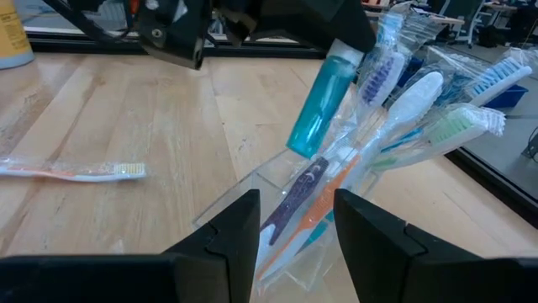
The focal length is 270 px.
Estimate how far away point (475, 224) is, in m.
0.285
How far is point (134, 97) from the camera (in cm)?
42.7
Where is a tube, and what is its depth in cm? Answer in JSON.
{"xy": [324, 100], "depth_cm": 18.8}
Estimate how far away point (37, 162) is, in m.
0.285
